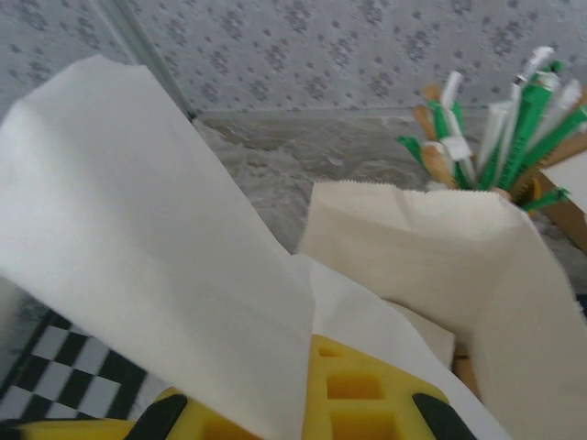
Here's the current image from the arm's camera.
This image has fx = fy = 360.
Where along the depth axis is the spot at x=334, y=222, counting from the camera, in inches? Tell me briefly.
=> From the lens, the spot at x=334, y=222 is about 8.3 inches away.
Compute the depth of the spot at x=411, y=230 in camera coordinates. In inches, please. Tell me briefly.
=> The distance from the camera to the spot at x=411, y=230 is 8.0 inches.
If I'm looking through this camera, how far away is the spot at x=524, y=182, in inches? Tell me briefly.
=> The spot at x=524, y=182 sits 13.2 inches from the camera.
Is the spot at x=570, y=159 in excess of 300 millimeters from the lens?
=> Yes.
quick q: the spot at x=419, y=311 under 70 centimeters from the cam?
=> Yes.
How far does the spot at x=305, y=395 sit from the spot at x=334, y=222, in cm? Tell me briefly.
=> The real-world distance between the spot at x=334, y=222 and the spot at x=305, y=395 is approximately 15.3 centimeters.
